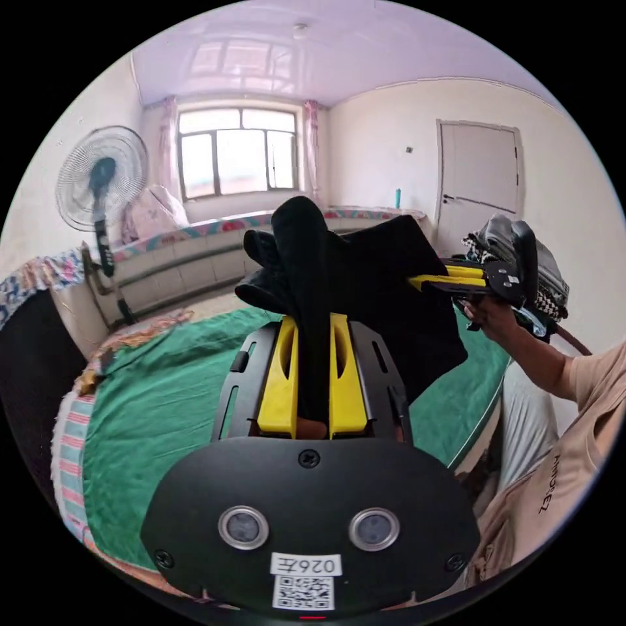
Of the surface at (205, 285) and the surface at (180, 238), the one sitting further away is the surface at (205, 285).
The camera is separated from the surface at (344, 174) by 3.88 m.
Of the surface at (332, 187) and the surface at (225, 332), the one nearer the lens is the surface at (225, 332).
The distance from the camera to the surface at (157, 298) is 1.38 m.
